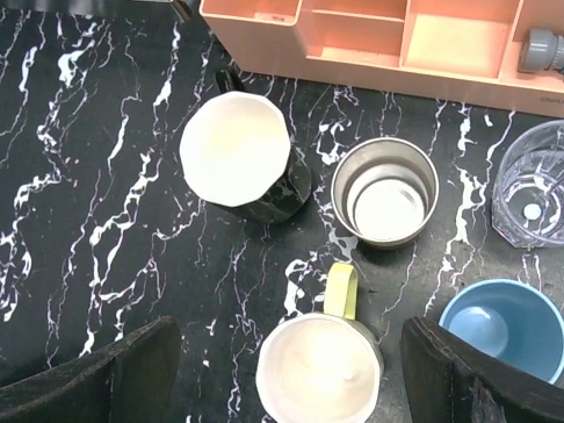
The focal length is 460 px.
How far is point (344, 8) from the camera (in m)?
0.402
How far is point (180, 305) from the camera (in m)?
0.444
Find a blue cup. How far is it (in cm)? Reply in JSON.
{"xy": [501, 316], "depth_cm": 37.7}
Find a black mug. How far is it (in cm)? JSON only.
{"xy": [240, 162], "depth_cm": 32.6}
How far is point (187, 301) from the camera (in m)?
0.443
